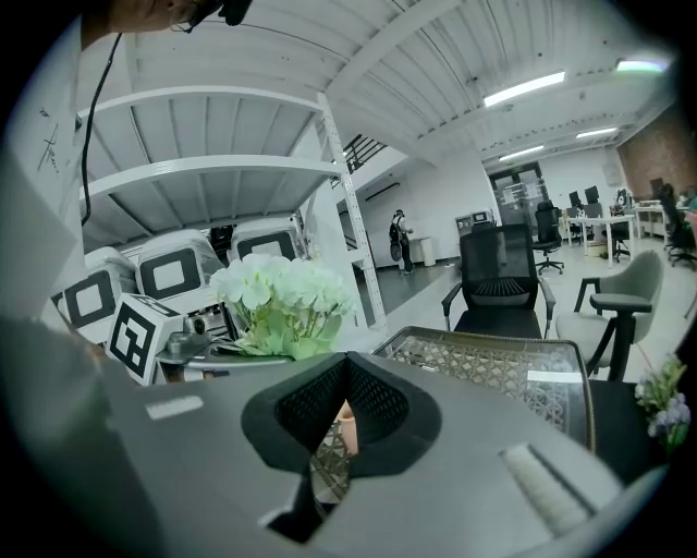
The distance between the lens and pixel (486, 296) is 90 centimeters.
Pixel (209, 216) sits 73 centimeters from the camera.
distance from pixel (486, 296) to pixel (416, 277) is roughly 222 centimeters
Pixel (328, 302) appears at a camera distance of 15 centimeters.
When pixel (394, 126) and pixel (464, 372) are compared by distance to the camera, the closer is pixel (464, 372).
